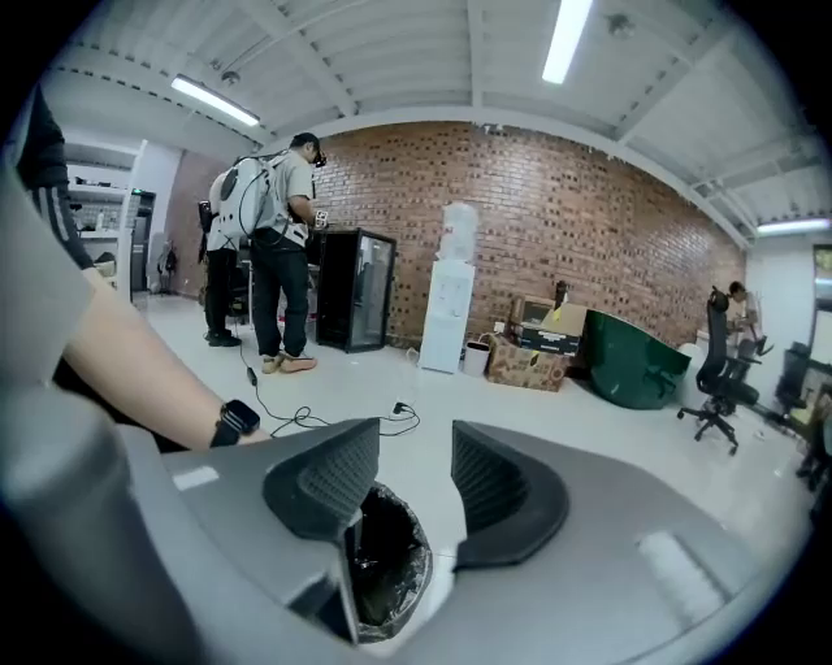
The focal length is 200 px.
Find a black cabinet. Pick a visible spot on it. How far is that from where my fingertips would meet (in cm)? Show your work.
Where the fingertips would meet: at (404, 418), depth ≈ 10.7 cm
Black cabinet: at (355, 305), depth ≈ 168.0 cm
Ahead = object depth - fingertip depth = 168.0 - 10.7 = 157.3 cm
Right of the fingertips ≈ -53.1 cm
Down from the fingertips ≈ -23.1 cm
Straight-line distance = √(ahead² + right² + down²) = √(157.3² + (-53.1)² + (-23.1)²) = 167.6 cm
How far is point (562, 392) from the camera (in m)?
1.350
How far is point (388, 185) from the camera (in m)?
1.792
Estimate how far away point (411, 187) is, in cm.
174.8
